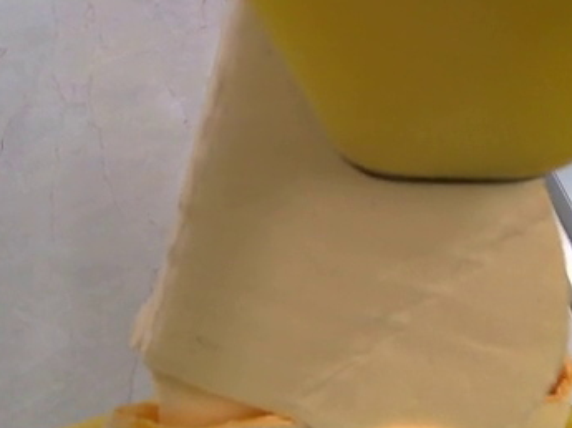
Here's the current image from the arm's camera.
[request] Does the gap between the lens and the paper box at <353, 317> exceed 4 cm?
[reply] yes
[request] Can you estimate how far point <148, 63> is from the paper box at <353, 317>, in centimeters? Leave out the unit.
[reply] 29.7
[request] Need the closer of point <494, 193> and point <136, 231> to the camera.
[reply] point <494, 193>
